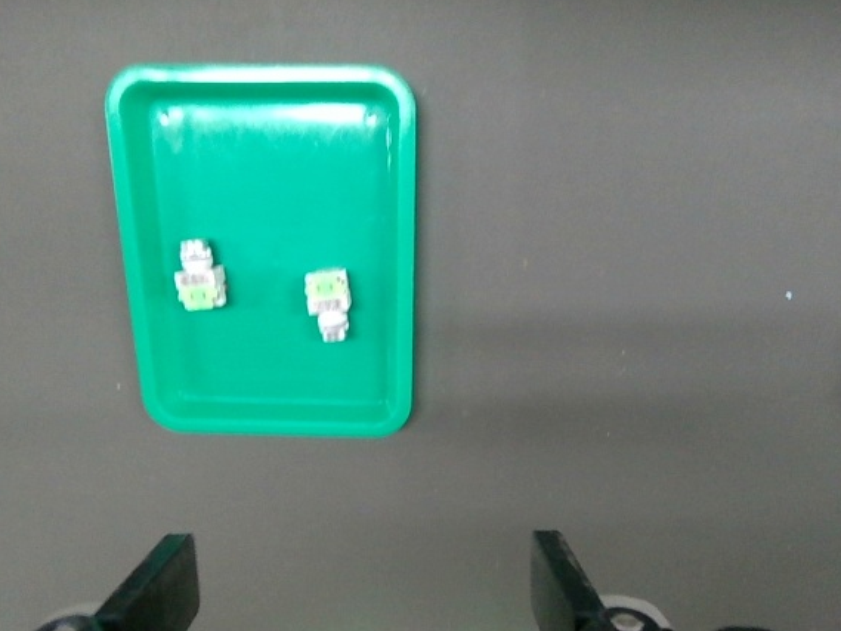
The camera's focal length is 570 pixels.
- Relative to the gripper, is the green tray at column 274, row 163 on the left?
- Yes
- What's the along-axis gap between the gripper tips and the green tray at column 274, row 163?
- 372 millimetres
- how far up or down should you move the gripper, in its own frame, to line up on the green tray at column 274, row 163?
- 203 millimetres up
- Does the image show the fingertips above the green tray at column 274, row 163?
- No
